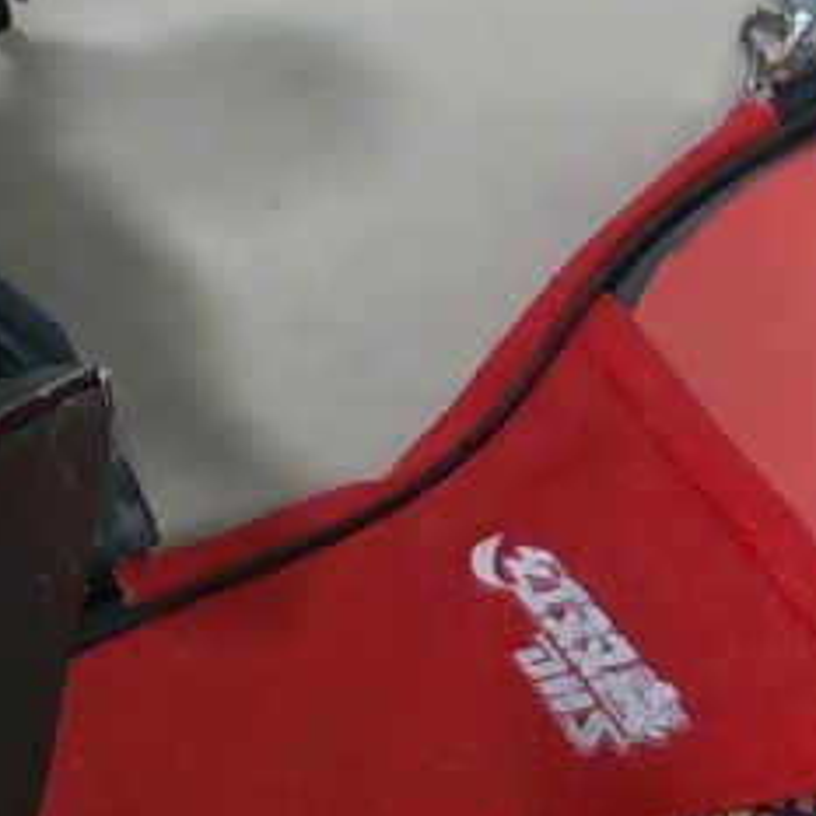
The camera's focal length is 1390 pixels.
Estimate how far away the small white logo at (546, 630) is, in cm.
18.8
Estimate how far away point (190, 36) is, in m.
0.259
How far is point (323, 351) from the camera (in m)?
0.222
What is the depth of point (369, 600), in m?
0.191
